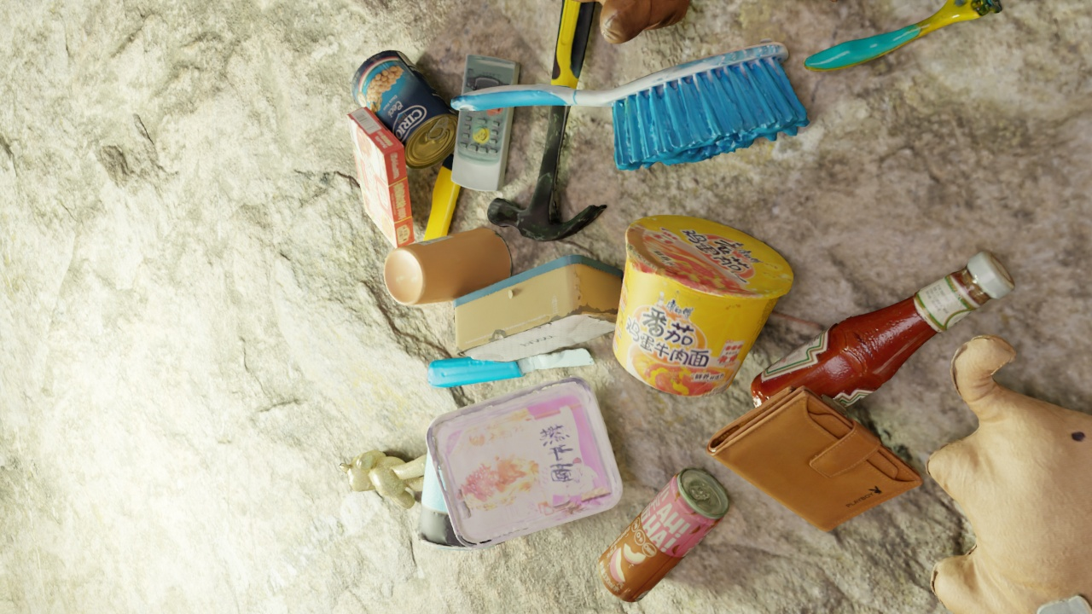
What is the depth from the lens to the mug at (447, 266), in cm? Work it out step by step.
Edge pixels: (385, 284), (510, 254)
Actual size across the line of sight ≈ 13.4 cm
Size in pixels = √((510 - 385)² + (284 - 254)²) = 129 px
Focal length ≈ 780 px
Distance = focal length · actual size / size in pixels = 780 · 13.4 / 129 = 81.0 cm
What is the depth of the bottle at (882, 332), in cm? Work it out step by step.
Edge pixels: (757, 406), (1004, 267)
Actual size across the line of sight ≈ 21.8 cm
Size in pixels = √((1004 - 757)² + (406 - 267)²) = 283 px
Distance = focal length · actual size / size in pixels = 780 · 21.8 / 283 = 60.1 cm
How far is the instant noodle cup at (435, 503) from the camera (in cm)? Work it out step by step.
Edge pixels: (428, 448), (498, 543)
Actual size across the line of sight ≈ 13.0 cm
Size in pixels = √((498 - 428)² + (543 - 448)²) = 118 px
Distance = focal length · actual size / size in pixels = 780 · 13.0 / 118 = 85.9 cm
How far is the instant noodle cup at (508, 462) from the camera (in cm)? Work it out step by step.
Edge pixels: (419, 522), (617, 464)
Actual size across the line of sight ≈ 20.8 cm
Size in pixels = √((617 - 419)² + (522 - 464)²) = 206 px
Distance = focal length · actual size / size in pixels = 780 · 20.8 / 206 = 78.8 cm
